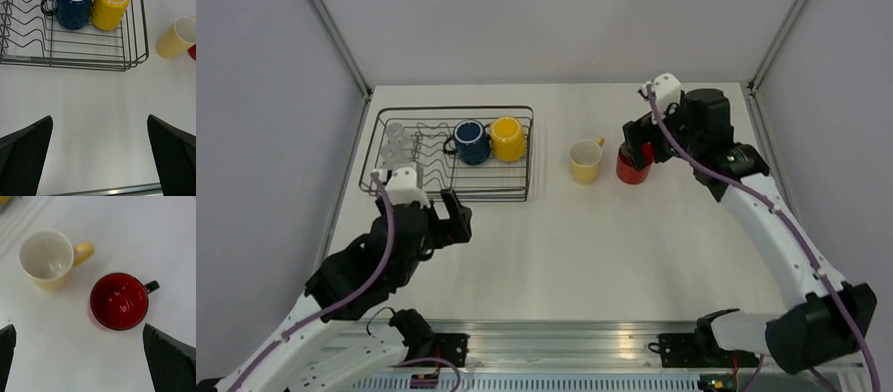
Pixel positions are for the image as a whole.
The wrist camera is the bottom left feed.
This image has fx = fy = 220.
What depth would a depth sensor at the camera report for the red mug near <119, 301>?
(A) 0.230 metres
(B) 0.390 metres
=> (B) 0.390 metres
What depth would a depth sensor at the camera report for the point at <135, 383>?
(A) 0.386 metres
(B) 0.957 metres
(C) 0.608 metres
=> (A) 0.386 metres
What depth would a depth sensor at the camera report for the point at <144, 281>?
(A) 0.430 metres
(B) 0.715 metres
(C) 0.259 metres
=> (A) 0.430 metres
What depth would a depth sensor at the camera report for the point at <96, 331>?
(A) 0.396 metres
(B) 0.976 metres
(C) 0.622 metres
(D) 0.252 metres
=> (A) 0.396 metres
What depth would a depth sensor at the camera report for the point at <23, 348>?
(A) 0.206 metres
(B) 0.669 metres
(C) 0.114 metres
(D) 0.371 metres
=> (D) 0.371 metres
What depth would a depth sensor at the camera report for the point at <174, 290>?
(A) 0.863 metres
(B) 0.435 metres
=> (B) 0.435 metres
How far does the camera sit from the point at <34, 346>?
(A) 0.374 metres
(B) 0.643 metres
=> (A) 0.374 metres
